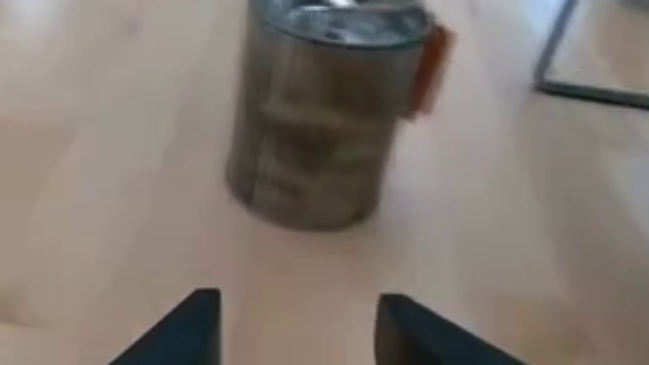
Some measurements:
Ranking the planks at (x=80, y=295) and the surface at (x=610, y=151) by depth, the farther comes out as the surface at (x=610, y=151).
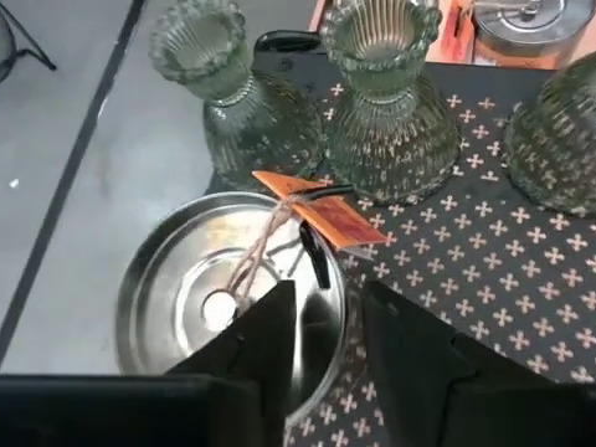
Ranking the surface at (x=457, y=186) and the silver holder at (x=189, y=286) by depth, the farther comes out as the surface at (x=457, y=186).
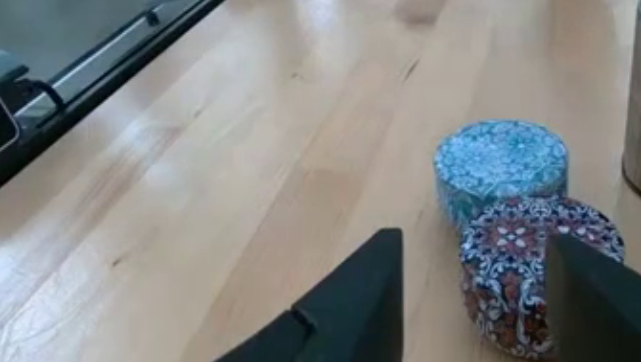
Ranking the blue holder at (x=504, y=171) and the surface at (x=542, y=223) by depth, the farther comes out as the blue holder at (x=504, y=171).
